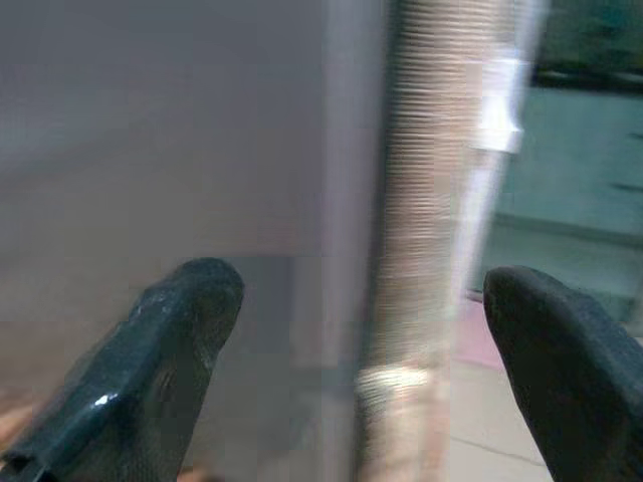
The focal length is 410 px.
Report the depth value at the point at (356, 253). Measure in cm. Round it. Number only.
14

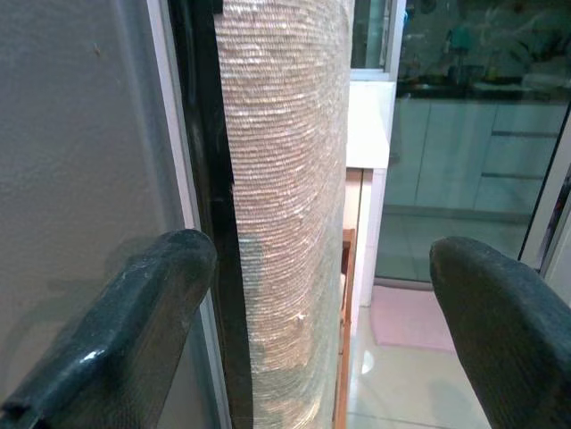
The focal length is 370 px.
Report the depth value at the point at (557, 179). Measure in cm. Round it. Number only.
128

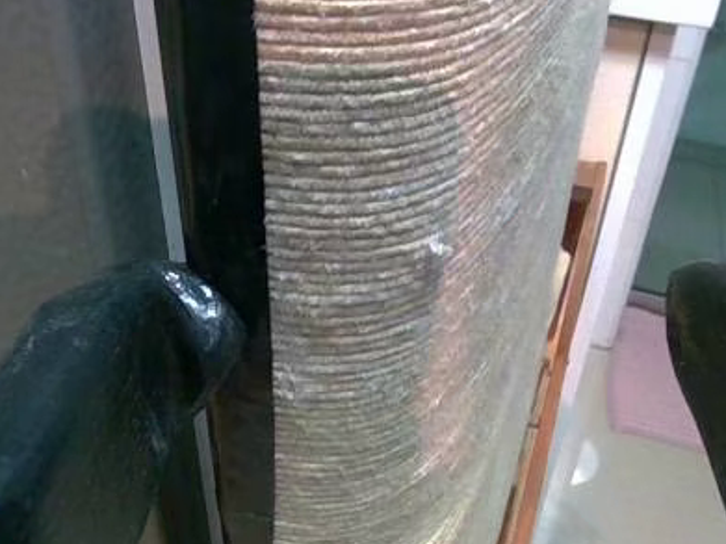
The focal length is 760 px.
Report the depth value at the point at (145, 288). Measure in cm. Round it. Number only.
8

